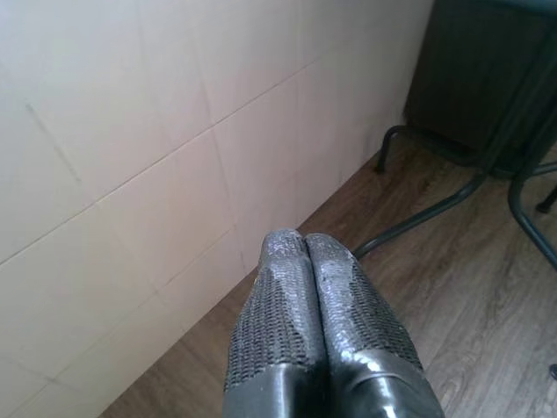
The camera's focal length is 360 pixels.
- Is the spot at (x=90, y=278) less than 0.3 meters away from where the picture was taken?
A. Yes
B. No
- B. No
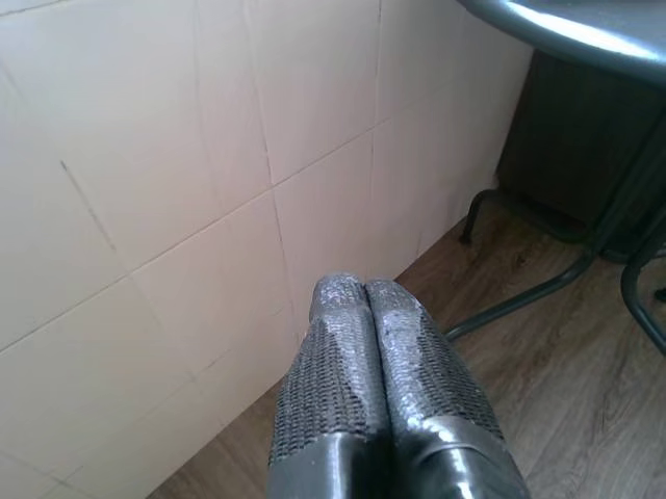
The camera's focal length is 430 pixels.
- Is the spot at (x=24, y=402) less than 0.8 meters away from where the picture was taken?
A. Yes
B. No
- A. Yes
